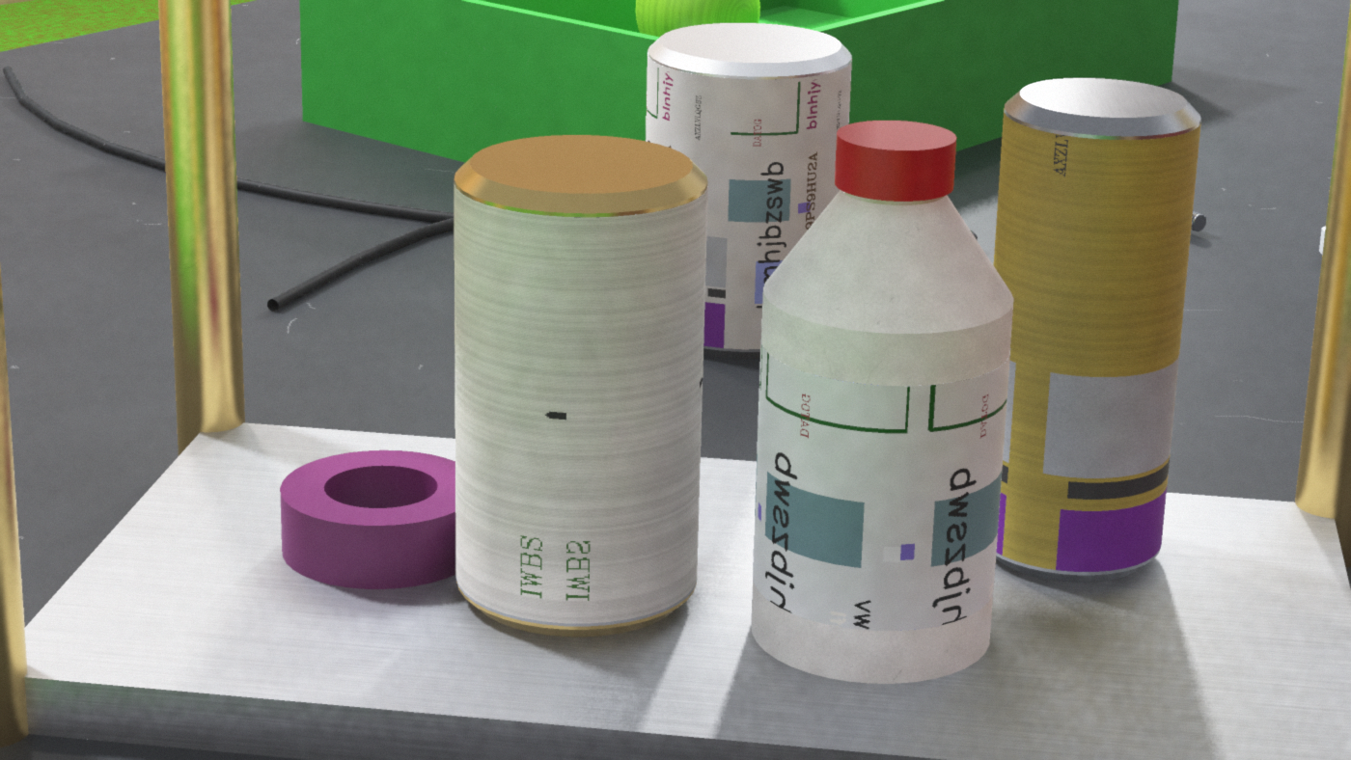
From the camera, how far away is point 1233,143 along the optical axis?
1.272 meters

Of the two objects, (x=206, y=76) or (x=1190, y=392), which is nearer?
(x=206, y=76)

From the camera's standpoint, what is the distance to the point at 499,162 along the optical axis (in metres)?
0.682

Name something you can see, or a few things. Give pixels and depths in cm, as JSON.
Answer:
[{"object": "bottle", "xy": [881, 423], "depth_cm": 65.2}]

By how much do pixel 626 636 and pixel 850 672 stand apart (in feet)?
0.206

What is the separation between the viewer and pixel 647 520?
688mm

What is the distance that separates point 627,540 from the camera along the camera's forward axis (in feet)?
2.255

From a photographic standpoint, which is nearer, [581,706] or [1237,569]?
[581,706]

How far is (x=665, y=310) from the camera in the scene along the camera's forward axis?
0.672m

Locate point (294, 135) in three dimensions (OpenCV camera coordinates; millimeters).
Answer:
(-180, -116, 1245)

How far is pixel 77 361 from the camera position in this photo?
940 millimetres

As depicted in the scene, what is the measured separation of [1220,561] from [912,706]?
136mm

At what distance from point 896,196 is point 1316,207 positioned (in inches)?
22.36

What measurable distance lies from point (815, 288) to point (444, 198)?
1.699 feet

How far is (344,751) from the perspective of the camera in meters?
0.662

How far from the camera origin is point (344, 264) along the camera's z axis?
3.415ft

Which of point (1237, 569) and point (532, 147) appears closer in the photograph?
point (532, 147)

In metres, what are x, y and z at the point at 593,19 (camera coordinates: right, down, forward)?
(-0.044, -0.193, 1.411)
